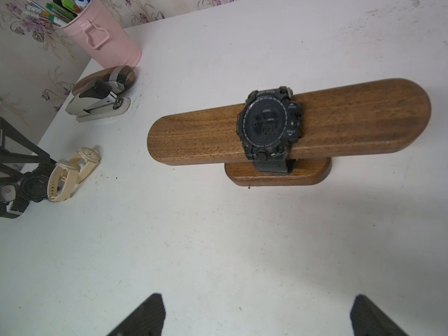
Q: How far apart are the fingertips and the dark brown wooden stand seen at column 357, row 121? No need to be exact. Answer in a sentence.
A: The dark brown wooden stand seen at column 357, row 121 is located 14cm from the end effector's fingertips.
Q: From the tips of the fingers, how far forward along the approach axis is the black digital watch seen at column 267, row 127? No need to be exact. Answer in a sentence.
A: The approach-axis offset between the TCP and the black digital watch seen at column 267, row 127 is 11cm.
